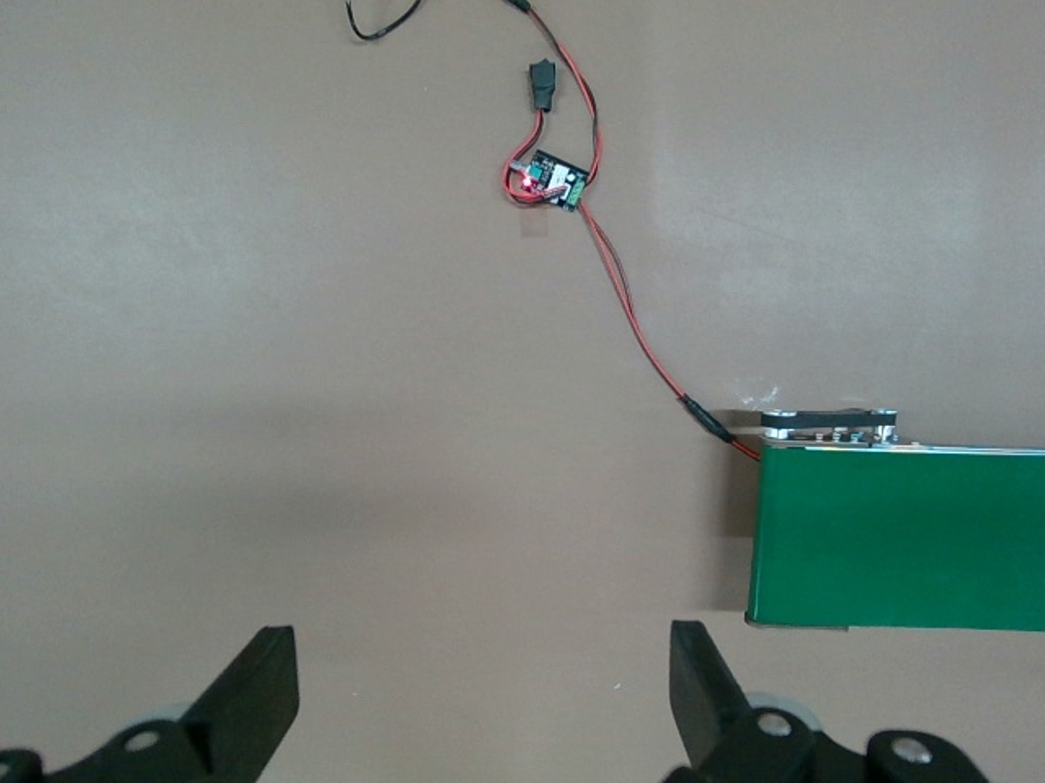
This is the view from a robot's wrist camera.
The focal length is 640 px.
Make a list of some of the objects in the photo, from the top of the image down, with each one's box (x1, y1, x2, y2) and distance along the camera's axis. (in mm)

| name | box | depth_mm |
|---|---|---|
| black cable connector | [529, 59, 555, 111] | 511 |
| small circuit board | [526, 150, 588, 212] | 525 |
| black cable connector | [679, 395, 736, 444] | 559 |
| green battery pack | [748, 411, 1045, 631] | 505 |

